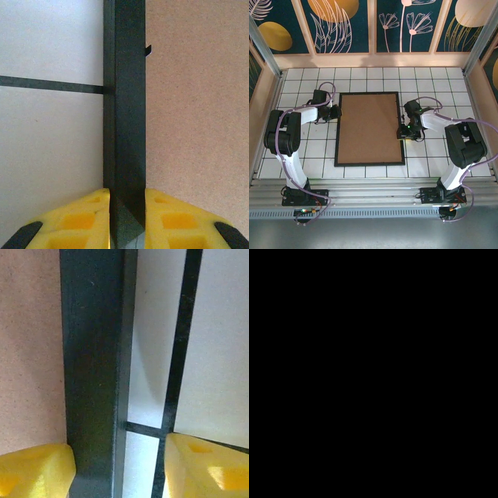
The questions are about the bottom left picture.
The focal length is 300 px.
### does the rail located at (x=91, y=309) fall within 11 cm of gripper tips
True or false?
true

